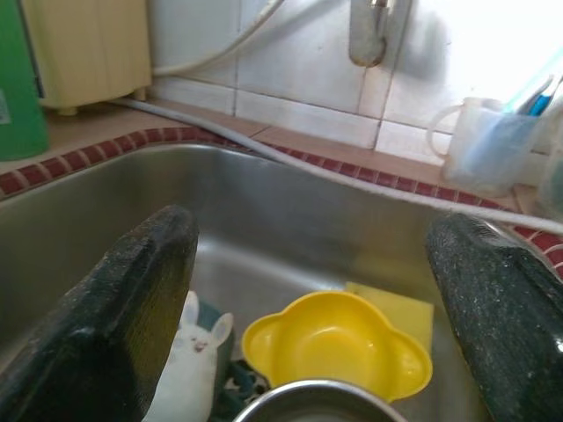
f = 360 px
### How far apart are point <261, 37> and point <42, 149> in real space, point to point?
Around 0.268 meters.

### Please tell me the depth of point <186, 249> as seen from the camera.
Around 0.088 meters.

### Which has more distance from the camera: point <42, 149> or point <124, 172>?
Point <124, 172>.

### Which lies at a shorter distance from the camera: point <261, 37> or point <479, 53>?
Point <479, 53>.

### Measure how far point <124, 172> and point <186, 249> are from each other.
Around 0.315 meters.

### Tell me if point <135, 144> is farther away than point <504, 271>. (yes/no)
Yes.

